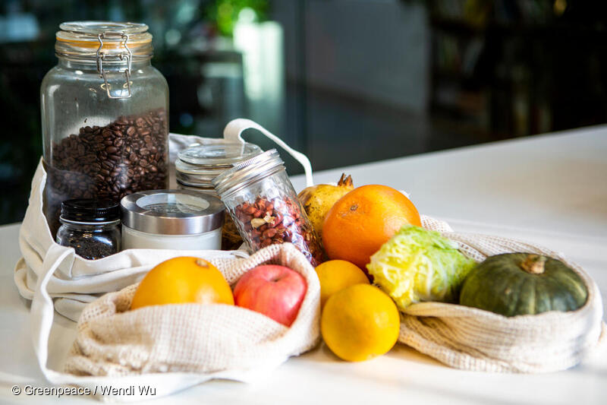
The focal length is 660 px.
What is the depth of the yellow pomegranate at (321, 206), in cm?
84.5
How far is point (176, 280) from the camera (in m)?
0.633
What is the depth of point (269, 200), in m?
0.755
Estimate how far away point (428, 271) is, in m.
0.659
